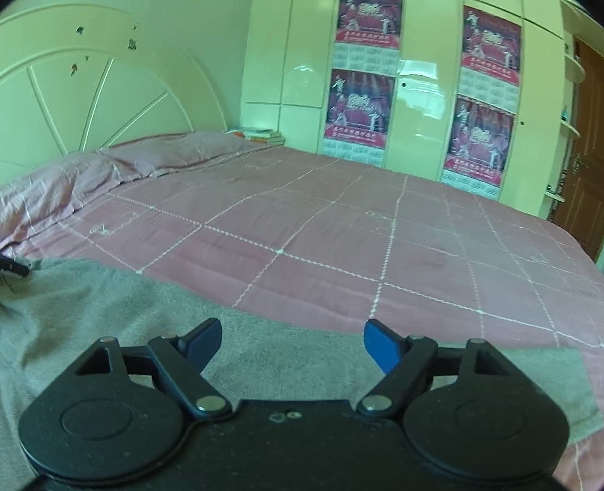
Q1. Judge whether pixel x=356, y=140 lies more than 0.8 meters away from the camera.
(A) No
(B) Yes
A1. B

Q2. So how far away from us is pixel x=186, y=304 in this picture?
(A) 0.14 meters
(B) 0.29 meters
A2. B

Q3. Say whether pixel x=239, y=50 is located less than 0.6 meters from the camera that shot this.
(A) Yes
(B) No
A3. B

Q4. what depth is pixel x=522, y=187 at
(A) 2.79 meters
(B) 1.30 meters
(C) 5.99 meters
(D) 0.60 meters
A4. B

